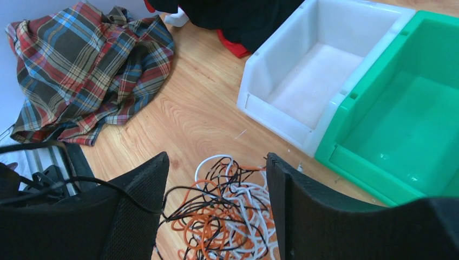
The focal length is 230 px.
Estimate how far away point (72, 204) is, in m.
0.068
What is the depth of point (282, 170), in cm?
11.0
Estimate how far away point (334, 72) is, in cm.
32.6
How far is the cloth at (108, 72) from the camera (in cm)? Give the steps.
Actual size ≈ 26.4 cm
Endpoints: (17, 77), (170, 70)
Apparent size = √((170 - 17)² + (77 - 70)²) = 153 px
Depth = focal length × actual size / apparent size = 230 × 26.4 / 153 = 39.7 cm
